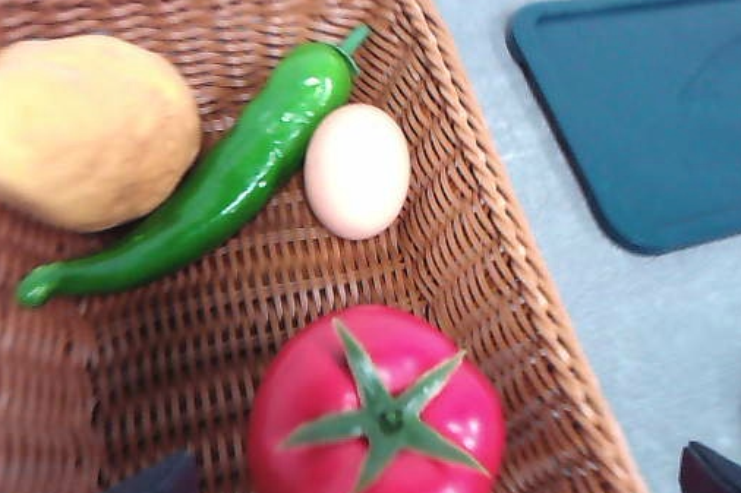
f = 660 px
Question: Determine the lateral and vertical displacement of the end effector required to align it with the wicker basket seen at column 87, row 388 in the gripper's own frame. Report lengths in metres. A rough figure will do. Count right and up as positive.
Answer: -0.13, -0.04

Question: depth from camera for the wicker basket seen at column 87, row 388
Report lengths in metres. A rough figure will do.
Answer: 0.24

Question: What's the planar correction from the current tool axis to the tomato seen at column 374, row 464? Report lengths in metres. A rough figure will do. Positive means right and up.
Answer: -0.02, -0.04

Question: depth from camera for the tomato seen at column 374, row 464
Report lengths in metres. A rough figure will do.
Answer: 0.19

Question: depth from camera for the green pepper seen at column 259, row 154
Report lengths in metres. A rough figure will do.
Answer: 0.28

